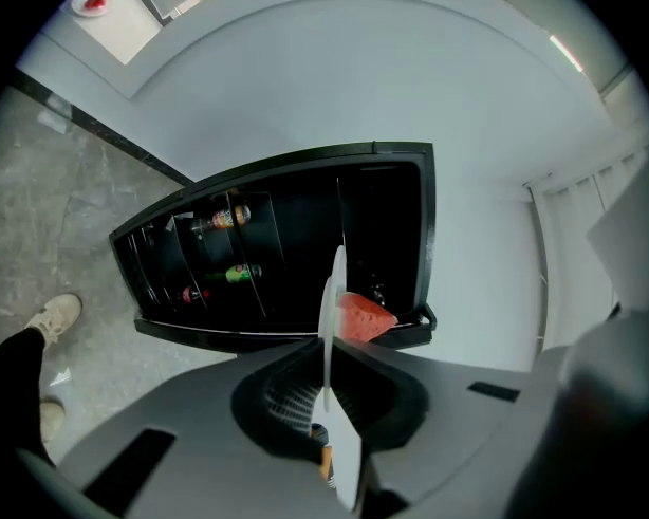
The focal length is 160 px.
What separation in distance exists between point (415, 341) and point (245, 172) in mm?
487

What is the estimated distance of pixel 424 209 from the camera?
251mm

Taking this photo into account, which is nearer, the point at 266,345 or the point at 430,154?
the point at 430,154

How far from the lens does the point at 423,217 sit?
256 millimetres

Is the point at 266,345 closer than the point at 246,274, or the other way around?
the point at 266,345

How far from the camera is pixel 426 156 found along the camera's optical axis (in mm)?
217

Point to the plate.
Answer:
(332, 299)

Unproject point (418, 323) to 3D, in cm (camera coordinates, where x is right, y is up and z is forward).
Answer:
(20.5, -14.1, 30.6)

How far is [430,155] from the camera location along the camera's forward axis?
0.216 m

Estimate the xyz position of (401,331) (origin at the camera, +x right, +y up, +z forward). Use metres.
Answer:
(0.165, -0.154, 0.306)

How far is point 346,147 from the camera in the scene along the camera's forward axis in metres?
0.229

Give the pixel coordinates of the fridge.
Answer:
(273, 240)

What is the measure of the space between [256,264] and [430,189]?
55.7 centimetres

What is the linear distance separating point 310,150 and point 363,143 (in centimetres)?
8.8

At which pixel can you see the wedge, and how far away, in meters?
(362,317), 0.141 meters

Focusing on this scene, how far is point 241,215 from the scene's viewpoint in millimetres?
472

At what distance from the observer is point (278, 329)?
35.9 centimetres

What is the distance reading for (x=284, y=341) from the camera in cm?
33.4

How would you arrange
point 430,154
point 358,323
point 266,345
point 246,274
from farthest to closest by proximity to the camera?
point 246,274 > point 266,345 > point 430,154 > point 358,323

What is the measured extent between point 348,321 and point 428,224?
9.42 inches
